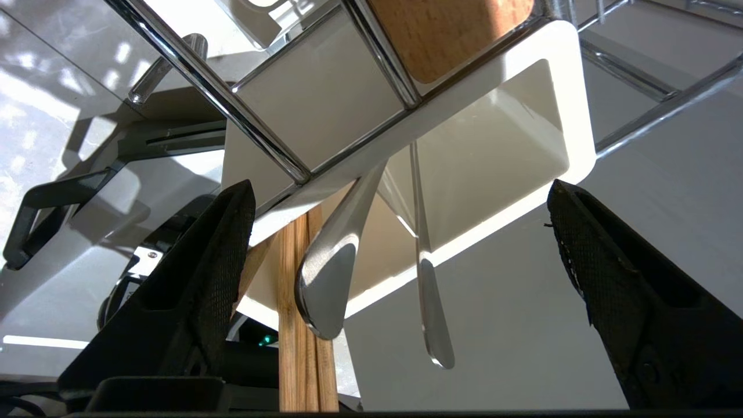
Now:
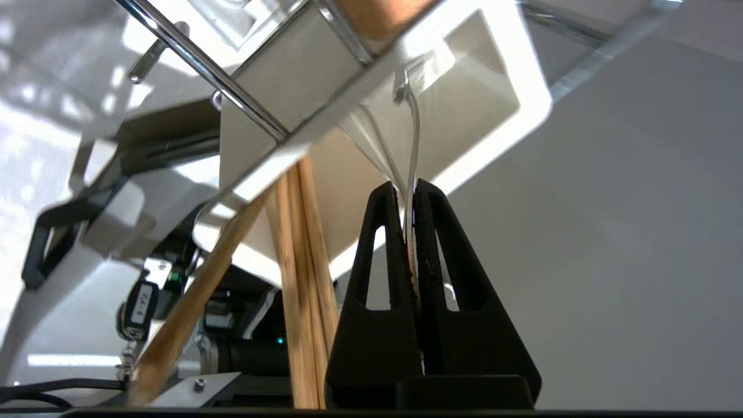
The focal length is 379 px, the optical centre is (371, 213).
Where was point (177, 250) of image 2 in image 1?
[169, 240]
